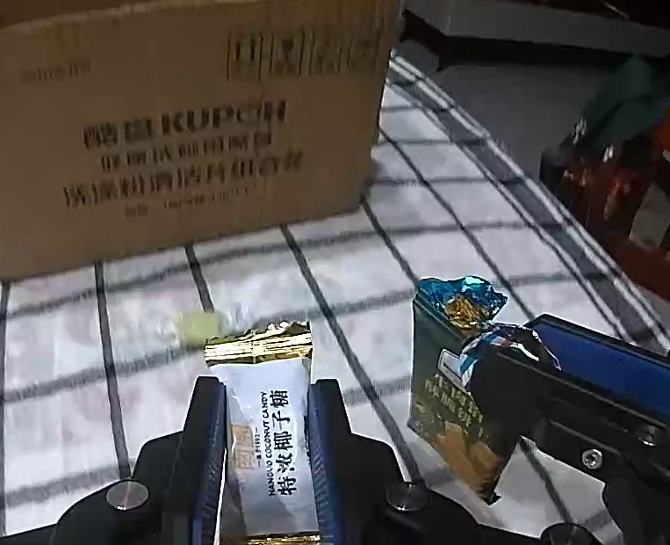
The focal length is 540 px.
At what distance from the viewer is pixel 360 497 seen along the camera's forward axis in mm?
82

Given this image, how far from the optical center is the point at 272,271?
31.3cm

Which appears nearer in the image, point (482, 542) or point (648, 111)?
point (482, 542)

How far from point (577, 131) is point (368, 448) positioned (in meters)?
0.591

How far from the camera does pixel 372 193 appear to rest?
1.242ft

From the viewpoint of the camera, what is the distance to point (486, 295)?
0.482ft

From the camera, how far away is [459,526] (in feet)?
0.242

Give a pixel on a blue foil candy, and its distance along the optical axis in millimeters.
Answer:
(459, 299), 147 millimeters

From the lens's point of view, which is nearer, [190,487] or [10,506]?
[190,487]

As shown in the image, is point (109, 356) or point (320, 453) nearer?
point (320, 453)

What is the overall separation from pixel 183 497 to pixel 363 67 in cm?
24.4

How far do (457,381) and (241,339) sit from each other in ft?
0.197

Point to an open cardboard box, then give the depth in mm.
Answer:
(168,127), 248 mm

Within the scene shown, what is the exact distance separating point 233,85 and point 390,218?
15.3cm

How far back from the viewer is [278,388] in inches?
4.81

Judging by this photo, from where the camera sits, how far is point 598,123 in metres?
0.527

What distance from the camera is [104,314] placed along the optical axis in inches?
10.70

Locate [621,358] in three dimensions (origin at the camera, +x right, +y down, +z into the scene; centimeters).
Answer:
(7.6, 2.3, 12.8)

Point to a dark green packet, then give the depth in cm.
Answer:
(449, 417), 15.4 cm

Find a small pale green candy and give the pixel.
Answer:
(205, 327)

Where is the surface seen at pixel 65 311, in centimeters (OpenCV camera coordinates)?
(-14.6, 2.2, 26.7)
